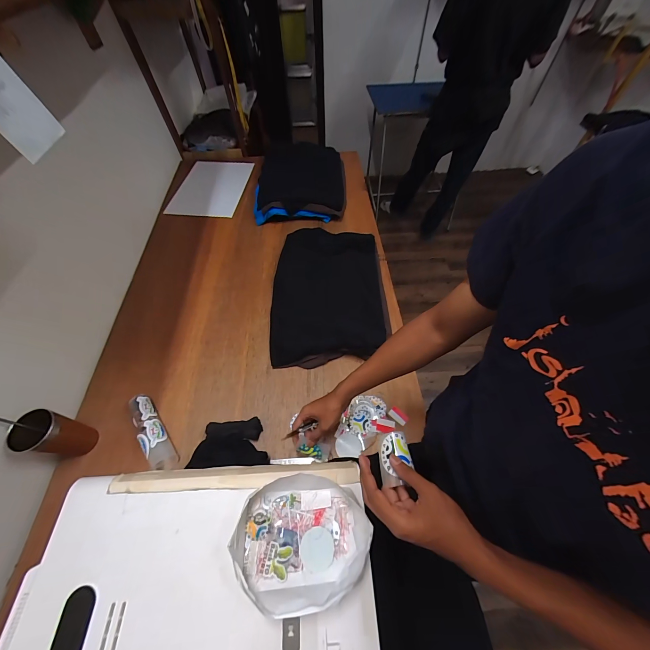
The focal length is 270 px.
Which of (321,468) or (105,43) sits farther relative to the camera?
(105,43)

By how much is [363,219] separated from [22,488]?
1307 millimetres

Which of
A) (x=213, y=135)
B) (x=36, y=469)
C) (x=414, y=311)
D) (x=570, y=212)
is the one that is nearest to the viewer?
(x=570, y=212)

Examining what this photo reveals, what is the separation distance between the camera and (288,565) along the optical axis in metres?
0.409

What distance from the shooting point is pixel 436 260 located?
2.111m

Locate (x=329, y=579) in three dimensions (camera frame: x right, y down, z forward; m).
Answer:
(0.007, 0.373, 0.401)

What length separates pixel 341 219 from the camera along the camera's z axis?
112.8cm

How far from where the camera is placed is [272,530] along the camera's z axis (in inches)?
16.98

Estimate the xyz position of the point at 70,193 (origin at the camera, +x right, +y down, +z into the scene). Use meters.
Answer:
(-0.841, -0.436, 0.905)

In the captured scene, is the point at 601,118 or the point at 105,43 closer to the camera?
the point at 105,43

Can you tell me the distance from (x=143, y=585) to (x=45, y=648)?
126 mm

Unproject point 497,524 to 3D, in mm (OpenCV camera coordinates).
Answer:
(220, 253, 348)

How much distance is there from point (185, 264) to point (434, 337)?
0.906 meters

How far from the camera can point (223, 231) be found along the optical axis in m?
1.061

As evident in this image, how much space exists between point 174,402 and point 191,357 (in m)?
0.133

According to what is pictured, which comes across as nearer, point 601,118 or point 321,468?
point 321,468

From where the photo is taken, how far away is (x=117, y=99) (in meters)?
1.067

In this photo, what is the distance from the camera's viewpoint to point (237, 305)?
2.968 feet

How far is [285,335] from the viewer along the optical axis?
0.791m

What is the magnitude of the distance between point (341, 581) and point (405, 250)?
2.107m

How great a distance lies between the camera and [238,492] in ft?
1.536

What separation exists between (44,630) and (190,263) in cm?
89.8

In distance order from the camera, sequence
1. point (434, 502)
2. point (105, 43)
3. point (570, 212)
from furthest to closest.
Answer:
point (105, 43) → point (434, 502) → point (570, 212)
